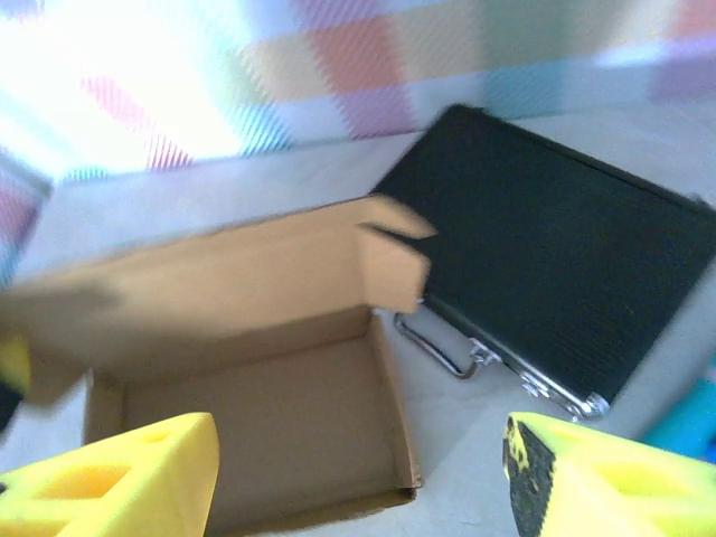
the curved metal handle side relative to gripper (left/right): right
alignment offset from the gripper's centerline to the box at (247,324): 0.097 m left, 0.147 m down
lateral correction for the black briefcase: 0.182 m right
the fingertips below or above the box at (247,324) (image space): below
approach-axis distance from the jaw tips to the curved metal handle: 0.279 m
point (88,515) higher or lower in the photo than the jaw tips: lower
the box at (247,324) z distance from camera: 0.396 m
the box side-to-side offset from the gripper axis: 0.097 m left
